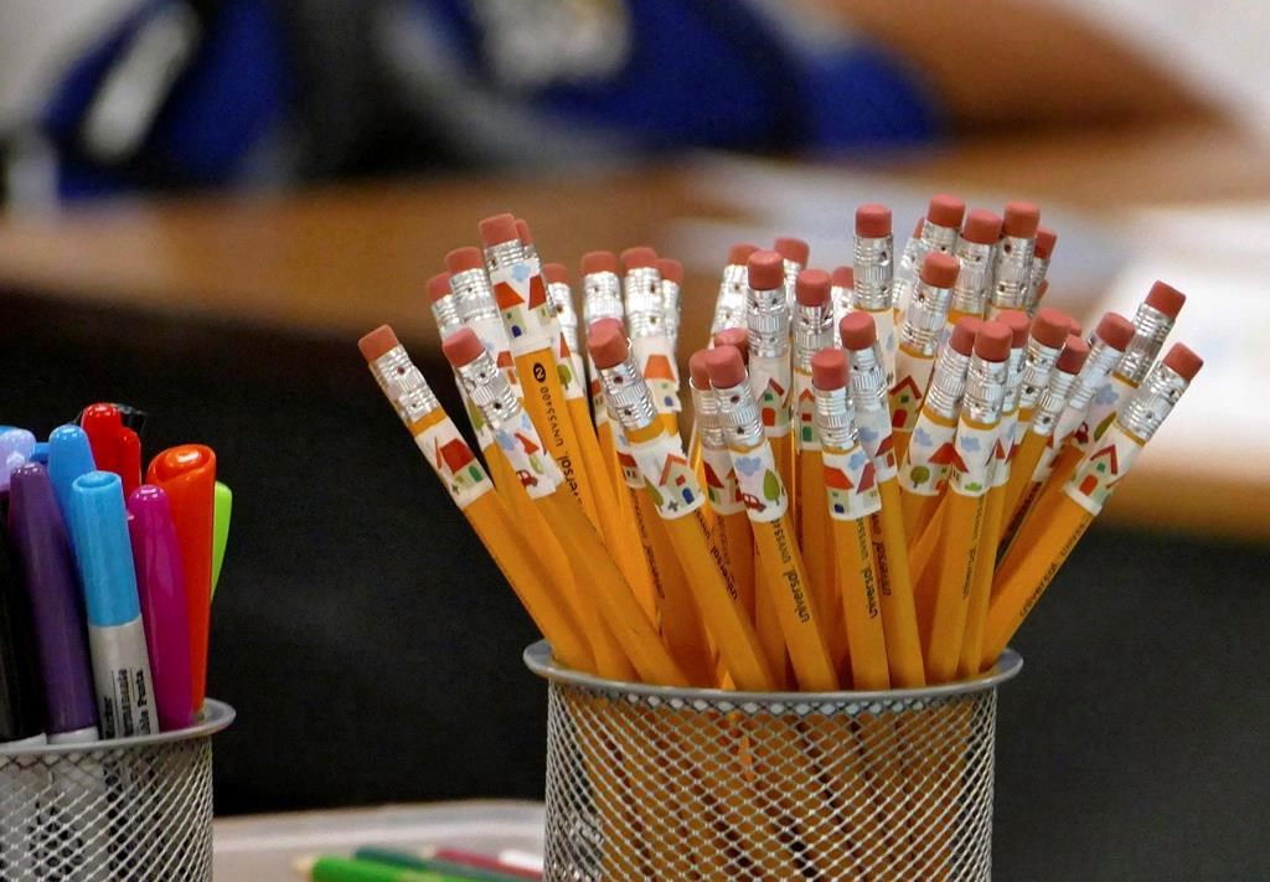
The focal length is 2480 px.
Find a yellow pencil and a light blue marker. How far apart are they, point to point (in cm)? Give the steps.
Yellow pencil: pixel (677, 507), depth ≈ 46.6 cm
Light blue marker: pixel (111, 607), depth ≈ 46.8 cm
Gap across the image ≈ 10.8 cm
Depth gap = 46.8 - 46.6 = 0.2 cm
Total distance = √(gap across the image² + depth gap²) = √(10.8² + 0.2²) = 10.8 cm
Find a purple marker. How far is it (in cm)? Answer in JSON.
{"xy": [161, 604], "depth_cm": 47.5}
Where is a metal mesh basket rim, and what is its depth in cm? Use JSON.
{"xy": [943, 690], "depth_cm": 46.8}
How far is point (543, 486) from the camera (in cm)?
46.9
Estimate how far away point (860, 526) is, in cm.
46.3
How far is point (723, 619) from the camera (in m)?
0.47
